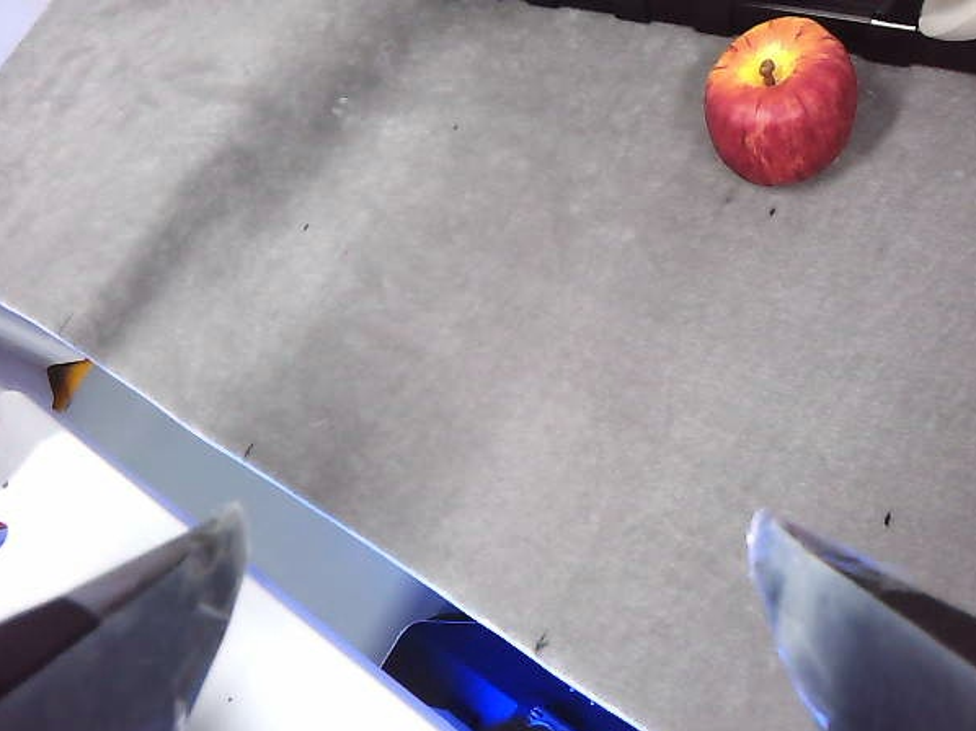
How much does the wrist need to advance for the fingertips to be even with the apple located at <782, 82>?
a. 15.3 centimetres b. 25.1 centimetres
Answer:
b
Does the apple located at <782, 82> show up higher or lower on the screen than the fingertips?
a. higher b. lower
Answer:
a
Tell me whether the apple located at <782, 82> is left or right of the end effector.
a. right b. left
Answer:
a
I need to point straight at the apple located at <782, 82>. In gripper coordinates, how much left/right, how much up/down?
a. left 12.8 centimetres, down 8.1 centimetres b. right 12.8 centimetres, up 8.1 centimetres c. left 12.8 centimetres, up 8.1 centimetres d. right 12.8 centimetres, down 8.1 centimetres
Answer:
b
